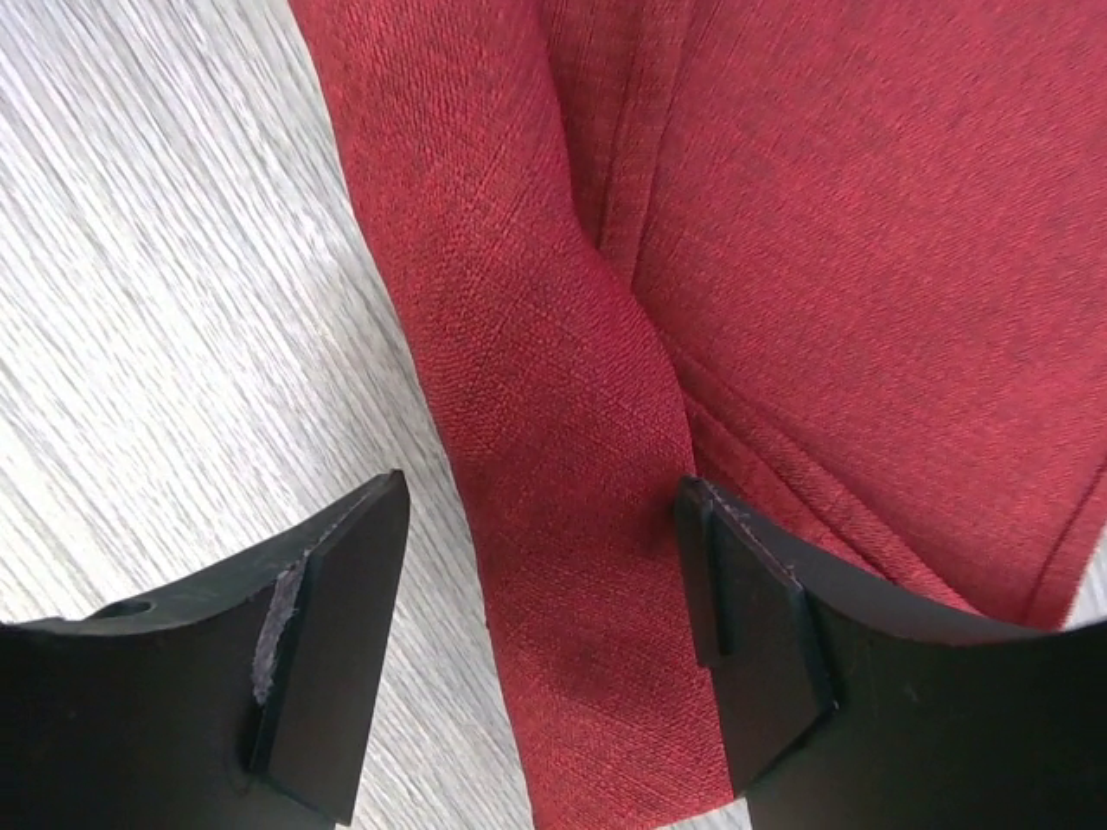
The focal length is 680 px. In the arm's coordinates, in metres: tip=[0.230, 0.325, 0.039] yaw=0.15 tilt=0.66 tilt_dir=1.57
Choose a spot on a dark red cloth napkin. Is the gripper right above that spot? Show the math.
Dark red cloth napkin: at (774, 249)
Going straight down, the gripper lands at: (543, 495)
Error right in the picture ~ 0.057 m
Error up in the picture ~ 0.054 m
Picture right, in the arm's axes = (cos(yaw), sin(yaw)) = (cos(0.15), sin(0.15)) = (0.989, 0.149)
Picture up, in the arm's axes = (-sin(yaw), cos(yaw)) = (-0.149, 0.989)
Move = error right * picture right + error up * picture up = 0.057 * (0.989, 0.149) + 0.054 * (-0.149, 0.989) = (0.048, 0.062) m
Goal = tip + move = (0.230, 0.325) + (0.048, 0.062) = (0.278, 0.387) m
Length of the move = sqrt(0.048**2 + 0.062**2) = 0.078 m
Lined up (within 0.02 m)? 0.078 >= 0.02, so no
